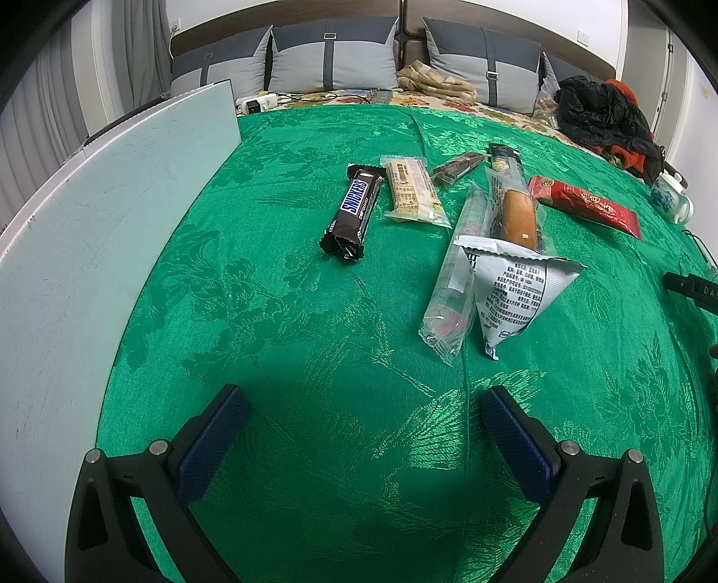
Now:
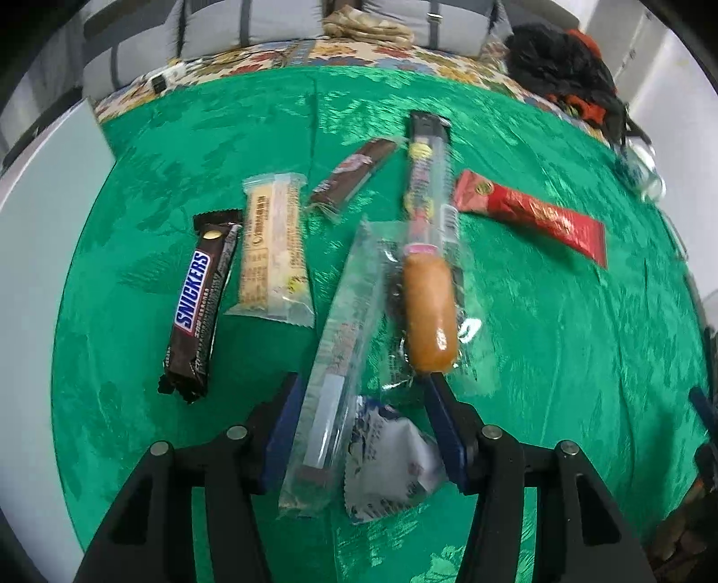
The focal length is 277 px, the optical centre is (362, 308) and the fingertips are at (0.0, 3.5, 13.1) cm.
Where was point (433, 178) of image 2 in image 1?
[513, 177]
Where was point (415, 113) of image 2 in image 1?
[492, 144]
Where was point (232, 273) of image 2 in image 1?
[379, 201]
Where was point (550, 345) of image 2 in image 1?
[609, 283]
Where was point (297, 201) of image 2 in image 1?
[425, 170]
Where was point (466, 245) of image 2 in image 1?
[540, 217]
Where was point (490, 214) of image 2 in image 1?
[554, 202]
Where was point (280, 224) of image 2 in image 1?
[418, 177]
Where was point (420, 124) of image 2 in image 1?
[497, 150]
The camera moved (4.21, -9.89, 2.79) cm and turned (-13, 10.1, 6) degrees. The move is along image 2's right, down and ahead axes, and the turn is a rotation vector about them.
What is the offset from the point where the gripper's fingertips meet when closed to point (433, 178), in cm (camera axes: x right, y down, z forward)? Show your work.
Match in image 1: (513, 177)
Lens distortion: too large to triangulate
Depth: about 17.7 cm
Right of the camera: about 5.0 cm
Down from the camera: about -9.2 cm
From the fingertips = (right, down, depth) - fingertips = (5.0, -9.2, 17.7) - (0.0, 3.5, 13.1) = (5.0, -12.7, 4.6) cm
Between the fingers? no
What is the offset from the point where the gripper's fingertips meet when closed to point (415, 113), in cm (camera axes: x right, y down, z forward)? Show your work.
Match in image 1: (492, 144)
Lens distortion: too large to triangulate
Depth: about 22.5 cm
Right of the camera: about 5.3 cm
Down from the camera: about -19.7 cm
From the fingertips = (right, down, depth) - fingertips = (5.3, -19.7, 22.5) - (0.0, 3.5, 13.1) = (5.3, -23.2, 9.4) cm
Between the fingers? no
